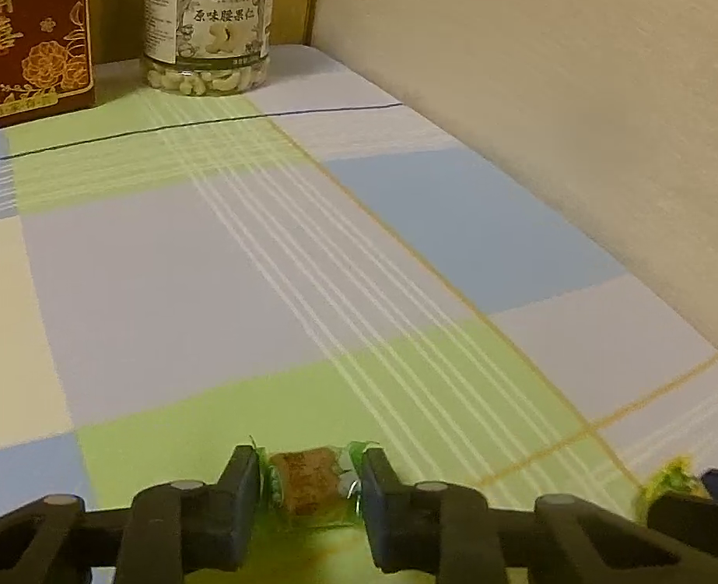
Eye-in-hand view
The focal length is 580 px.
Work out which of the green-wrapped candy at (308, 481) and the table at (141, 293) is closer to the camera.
The green-wrapped candy.

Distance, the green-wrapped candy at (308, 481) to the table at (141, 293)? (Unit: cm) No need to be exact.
13 centimetres.

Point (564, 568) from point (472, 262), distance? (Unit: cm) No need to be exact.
22 centimetres.

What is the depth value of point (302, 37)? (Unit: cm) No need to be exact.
53 centimetres.

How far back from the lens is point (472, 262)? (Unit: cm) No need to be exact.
29 centimetres.

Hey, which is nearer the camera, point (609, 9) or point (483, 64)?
Point (609, 9).

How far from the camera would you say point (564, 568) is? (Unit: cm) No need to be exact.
7 centimetres.

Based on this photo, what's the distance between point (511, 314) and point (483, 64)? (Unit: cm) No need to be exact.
20 centimetres.

